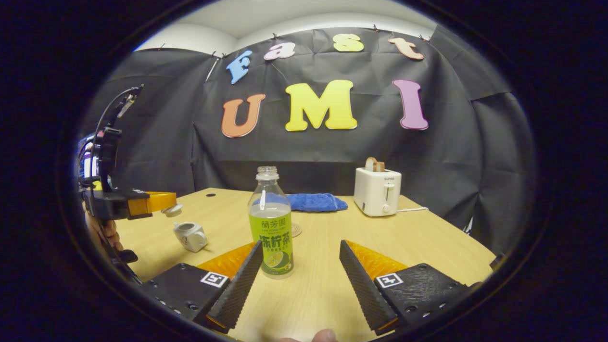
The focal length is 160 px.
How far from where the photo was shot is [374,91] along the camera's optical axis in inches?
24.42

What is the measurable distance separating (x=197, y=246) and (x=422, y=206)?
2.827ft

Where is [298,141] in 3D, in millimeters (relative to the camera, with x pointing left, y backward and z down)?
(27, -734, -160)

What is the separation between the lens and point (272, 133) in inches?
30.49

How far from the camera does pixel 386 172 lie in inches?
18.65

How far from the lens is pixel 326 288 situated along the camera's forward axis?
0.555ft

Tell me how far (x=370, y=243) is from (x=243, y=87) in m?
1.148

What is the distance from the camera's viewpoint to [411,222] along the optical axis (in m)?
0.366

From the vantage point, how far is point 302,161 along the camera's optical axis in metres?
0.728

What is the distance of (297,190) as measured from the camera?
760 mm

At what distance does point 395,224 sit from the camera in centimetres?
37.7

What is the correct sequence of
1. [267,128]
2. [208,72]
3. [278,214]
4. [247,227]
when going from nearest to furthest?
[278,214] < [247,227] < [267,128] < [208,72]

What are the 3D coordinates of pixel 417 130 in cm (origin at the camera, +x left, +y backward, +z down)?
(-52.9, -55.6, -21.9)

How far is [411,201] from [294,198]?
1.668ft

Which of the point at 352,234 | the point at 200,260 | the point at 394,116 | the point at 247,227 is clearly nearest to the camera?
the point at 200,260

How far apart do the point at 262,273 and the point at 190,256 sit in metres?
0.170

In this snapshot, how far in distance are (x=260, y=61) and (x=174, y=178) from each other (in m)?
1.136

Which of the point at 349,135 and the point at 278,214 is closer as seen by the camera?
the point at 278,214

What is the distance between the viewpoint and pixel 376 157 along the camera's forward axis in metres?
0.634

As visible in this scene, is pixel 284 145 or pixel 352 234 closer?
pixel 352 234

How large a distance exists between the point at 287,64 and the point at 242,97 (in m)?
0.388

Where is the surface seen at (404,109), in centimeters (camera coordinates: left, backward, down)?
(-47.5, -56.8, -33.7)

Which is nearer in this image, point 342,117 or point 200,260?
point 200,260
